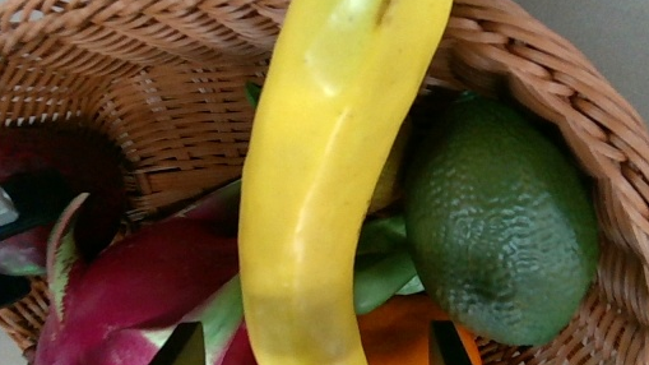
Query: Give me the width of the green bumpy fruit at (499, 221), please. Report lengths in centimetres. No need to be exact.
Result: 7 centimetres.
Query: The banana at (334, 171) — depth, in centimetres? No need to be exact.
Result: 13 centimetres.
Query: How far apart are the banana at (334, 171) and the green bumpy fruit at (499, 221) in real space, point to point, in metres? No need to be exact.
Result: 0.05 metres.
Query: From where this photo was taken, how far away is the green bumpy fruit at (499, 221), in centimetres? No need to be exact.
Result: 15 centimetres.
